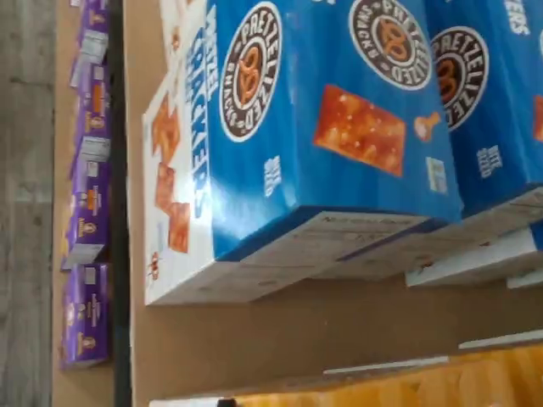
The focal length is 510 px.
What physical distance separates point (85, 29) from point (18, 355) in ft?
1.949

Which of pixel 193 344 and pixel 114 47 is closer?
pixel 193 344

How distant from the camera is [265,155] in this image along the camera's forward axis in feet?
0.621

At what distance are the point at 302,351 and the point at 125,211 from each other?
16.6 cm

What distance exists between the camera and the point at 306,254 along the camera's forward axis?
0.231 meters

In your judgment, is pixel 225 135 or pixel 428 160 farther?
pixel 225 135

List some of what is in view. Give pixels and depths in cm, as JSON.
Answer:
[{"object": "blue-topped boxes", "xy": [338, 118], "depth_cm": 17.4}]

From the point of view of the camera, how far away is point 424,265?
413 millimetres

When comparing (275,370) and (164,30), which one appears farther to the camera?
(164,30)

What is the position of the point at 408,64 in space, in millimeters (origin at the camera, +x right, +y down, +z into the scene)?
(50, -57, 198)

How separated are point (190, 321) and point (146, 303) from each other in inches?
1.30

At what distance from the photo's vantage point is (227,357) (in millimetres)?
354

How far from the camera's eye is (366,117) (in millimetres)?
179

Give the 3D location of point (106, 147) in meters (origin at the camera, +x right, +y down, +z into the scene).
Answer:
(-0.293, -0.110, 0.873)

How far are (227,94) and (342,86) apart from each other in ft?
0.226

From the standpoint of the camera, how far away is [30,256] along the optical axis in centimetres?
99.1

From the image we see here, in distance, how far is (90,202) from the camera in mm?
798

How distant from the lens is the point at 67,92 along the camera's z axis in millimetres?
1059
